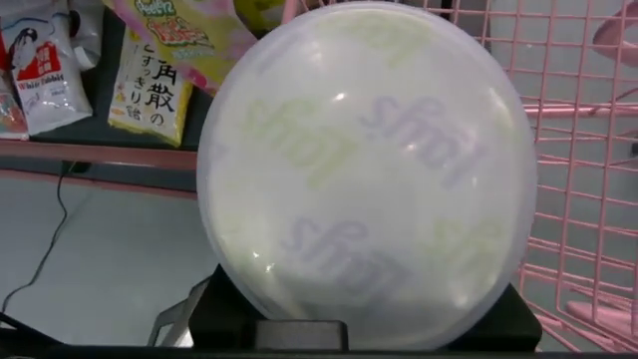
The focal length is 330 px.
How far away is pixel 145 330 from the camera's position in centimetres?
106.3

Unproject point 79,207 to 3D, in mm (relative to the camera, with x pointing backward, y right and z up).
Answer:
(-1156, -852, -92)

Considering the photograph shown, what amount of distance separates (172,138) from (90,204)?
930 millimetres

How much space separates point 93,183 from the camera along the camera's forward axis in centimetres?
106.3

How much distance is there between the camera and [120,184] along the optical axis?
3.389 feet

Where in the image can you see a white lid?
[364,170]

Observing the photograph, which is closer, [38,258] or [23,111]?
[23,111]

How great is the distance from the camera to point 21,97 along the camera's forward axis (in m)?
0.51

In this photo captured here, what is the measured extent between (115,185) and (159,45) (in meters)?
0.87

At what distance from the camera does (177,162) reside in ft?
1.55

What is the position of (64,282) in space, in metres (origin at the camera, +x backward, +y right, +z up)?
(-1.182, -0.925, -0.367)

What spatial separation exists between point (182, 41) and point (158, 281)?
3.093ft

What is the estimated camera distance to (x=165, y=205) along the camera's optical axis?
40.66 inches

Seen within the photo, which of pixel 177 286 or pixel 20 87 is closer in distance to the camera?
pixel 20 87

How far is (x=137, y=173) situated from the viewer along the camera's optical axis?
101.3 centimetres

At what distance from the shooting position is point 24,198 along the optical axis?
1243 millimetres

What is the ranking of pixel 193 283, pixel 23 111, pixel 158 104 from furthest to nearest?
pixel 193 283 > pixel 23 111 > pixel 158 104

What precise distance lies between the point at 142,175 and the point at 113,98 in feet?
2.00
